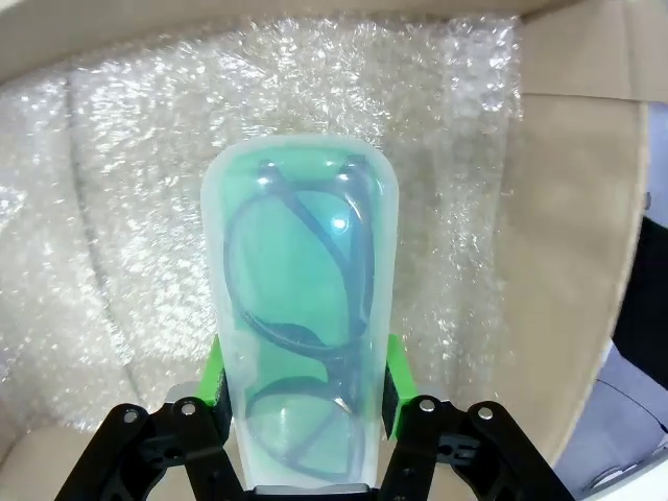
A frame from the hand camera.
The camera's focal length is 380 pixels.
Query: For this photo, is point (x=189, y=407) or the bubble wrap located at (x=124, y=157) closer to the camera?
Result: Point (x=189, y=407).
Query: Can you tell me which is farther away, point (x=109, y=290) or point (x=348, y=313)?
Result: Point (x=109, y=290).
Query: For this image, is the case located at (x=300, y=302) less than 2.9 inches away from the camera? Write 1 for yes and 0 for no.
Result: 0
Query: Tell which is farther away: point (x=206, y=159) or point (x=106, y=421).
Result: Point (x=206, y=159).
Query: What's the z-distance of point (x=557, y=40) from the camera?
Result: About 4.4 inches.
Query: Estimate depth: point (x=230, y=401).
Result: About 4.6 inches.
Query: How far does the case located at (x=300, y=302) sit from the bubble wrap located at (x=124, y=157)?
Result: About 4.9 inches.
